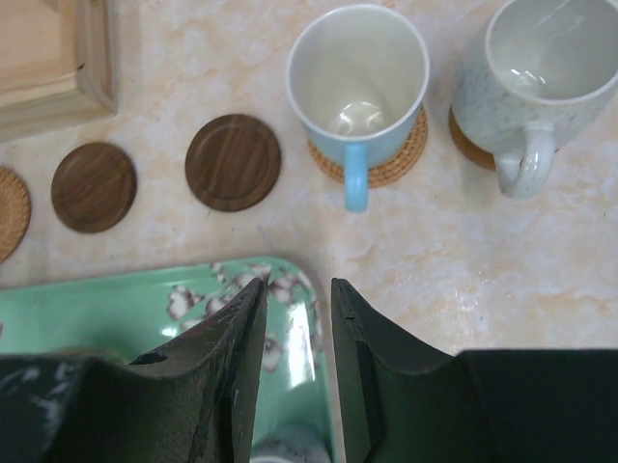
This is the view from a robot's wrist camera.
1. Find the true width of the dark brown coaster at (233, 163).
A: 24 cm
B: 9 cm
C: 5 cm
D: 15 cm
B
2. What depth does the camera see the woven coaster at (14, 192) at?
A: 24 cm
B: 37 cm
B
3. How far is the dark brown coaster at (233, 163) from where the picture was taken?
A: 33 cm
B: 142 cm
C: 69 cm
A
